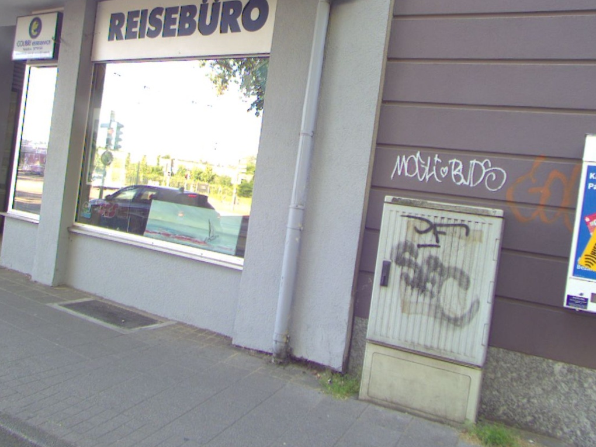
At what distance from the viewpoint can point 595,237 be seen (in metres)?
3.65

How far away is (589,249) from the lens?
3656 millimetres

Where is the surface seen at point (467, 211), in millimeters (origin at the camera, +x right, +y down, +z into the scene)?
(1084, -74, 3857)

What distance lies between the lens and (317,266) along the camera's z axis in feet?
14.9

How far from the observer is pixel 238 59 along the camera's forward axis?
5.31m

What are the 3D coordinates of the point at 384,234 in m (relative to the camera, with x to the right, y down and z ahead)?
(0.63, 0.07, 4.34)

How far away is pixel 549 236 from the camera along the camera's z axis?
3997 millimetres

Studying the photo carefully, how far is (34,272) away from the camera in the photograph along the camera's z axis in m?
6.42

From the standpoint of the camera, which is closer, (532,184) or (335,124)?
(532,184)

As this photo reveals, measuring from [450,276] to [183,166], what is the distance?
23.5 feet

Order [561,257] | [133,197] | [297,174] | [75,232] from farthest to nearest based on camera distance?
1. [133,197]
2. [75,232]
3. [297,174]
4. [561,257]

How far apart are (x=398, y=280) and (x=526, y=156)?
1.17 metres

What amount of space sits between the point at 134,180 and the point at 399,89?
5354 mm

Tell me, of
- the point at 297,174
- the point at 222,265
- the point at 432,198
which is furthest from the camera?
the point at 222,265

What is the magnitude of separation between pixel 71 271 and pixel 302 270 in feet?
10.2

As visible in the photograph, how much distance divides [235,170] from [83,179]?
358 cm

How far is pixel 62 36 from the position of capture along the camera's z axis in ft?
20.8

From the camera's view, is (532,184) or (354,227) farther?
(354,227)

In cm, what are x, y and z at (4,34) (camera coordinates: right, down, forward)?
(-468, -291, 870)

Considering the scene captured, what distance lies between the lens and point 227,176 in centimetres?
968

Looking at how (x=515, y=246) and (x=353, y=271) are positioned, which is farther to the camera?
(x=353, y=271)

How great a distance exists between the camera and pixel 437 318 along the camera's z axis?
3.91 meters

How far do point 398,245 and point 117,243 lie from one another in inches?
128
